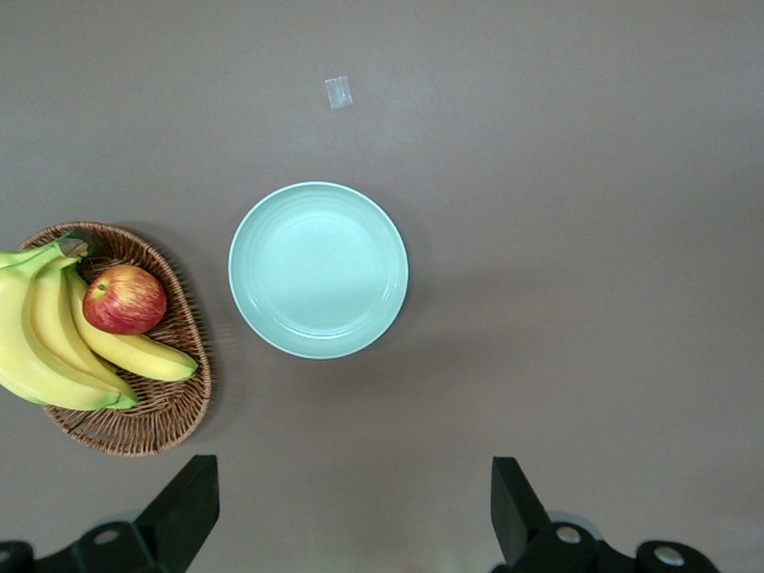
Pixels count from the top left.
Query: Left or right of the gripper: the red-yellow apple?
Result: left
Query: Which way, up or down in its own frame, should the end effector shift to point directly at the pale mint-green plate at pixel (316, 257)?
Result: up
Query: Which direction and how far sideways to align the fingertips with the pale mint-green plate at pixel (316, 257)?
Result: left: 6.9 centimetres
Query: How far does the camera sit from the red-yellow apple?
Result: about 46.3 centimetres
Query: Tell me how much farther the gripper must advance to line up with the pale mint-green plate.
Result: about 37.0 centimetres
